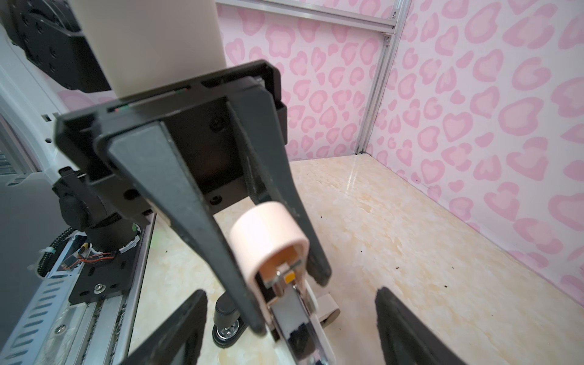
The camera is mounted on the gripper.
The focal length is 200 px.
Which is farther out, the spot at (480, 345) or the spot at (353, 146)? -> the spot at (353, 146)
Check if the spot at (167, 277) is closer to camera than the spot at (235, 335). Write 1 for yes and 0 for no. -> 0
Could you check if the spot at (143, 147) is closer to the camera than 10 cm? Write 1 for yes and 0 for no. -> 1
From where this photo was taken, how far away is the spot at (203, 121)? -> about 9.1 cm
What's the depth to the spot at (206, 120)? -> about 9.1 cm
